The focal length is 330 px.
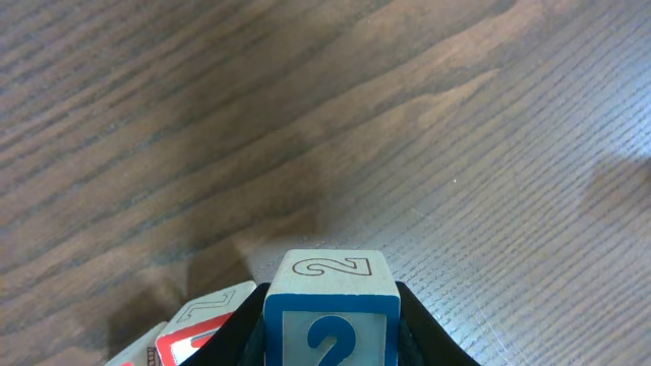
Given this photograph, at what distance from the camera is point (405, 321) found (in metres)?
0.07

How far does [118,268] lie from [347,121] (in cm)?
11.1

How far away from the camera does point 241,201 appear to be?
137 mm

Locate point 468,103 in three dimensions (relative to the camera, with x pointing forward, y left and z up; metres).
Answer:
(0.144, -0.061, 0.035)

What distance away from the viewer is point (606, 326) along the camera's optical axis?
0.15 metres

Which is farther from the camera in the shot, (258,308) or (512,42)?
(512,42)

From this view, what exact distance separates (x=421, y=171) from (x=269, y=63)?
0.259 ft

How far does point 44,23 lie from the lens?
0.13 meters

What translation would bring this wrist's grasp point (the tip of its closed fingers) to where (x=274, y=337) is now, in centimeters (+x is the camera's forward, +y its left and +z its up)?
(-2.2, 1.1, 0.0)

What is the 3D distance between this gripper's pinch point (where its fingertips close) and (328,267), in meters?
0.01

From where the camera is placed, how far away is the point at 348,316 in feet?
0.24

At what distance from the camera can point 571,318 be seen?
0.15 metres

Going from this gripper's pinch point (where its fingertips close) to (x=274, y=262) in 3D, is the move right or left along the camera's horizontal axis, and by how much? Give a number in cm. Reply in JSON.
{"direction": "left", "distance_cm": 2.2}

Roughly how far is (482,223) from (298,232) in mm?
81

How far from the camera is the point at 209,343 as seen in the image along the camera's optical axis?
6.1 centimetres

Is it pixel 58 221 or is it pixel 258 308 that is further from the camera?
pixel 58 221

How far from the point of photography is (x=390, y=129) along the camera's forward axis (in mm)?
142

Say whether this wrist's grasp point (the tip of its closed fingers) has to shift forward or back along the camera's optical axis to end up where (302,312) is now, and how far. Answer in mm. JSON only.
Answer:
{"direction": "back", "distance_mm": 22}

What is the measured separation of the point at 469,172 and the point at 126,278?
151mm

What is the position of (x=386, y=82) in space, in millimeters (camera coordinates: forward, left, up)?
(141, -25, 43)

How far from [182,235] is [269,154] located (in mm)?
49

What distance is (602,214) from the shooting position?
151 mm

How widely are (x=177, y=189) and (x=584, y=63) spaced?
0.19 meters

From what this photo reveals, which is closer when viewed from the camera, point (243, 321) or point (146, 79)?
point (243, 321)

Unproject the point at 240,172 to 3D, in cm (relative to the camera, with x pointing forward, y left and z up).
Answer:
(13.6, 3.6, 0.5)
